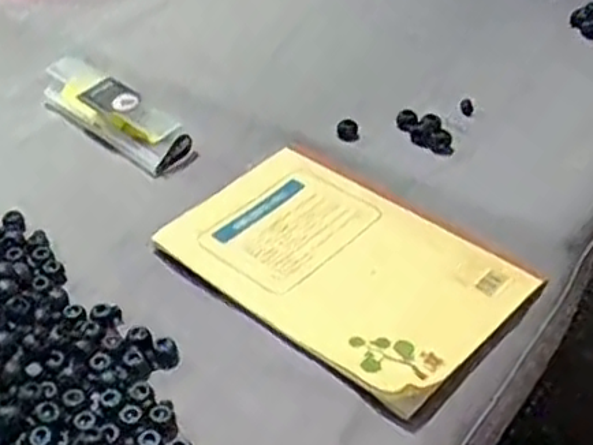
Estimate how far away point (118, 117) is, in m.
0.648
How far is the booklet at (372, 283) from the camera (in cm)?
52.4
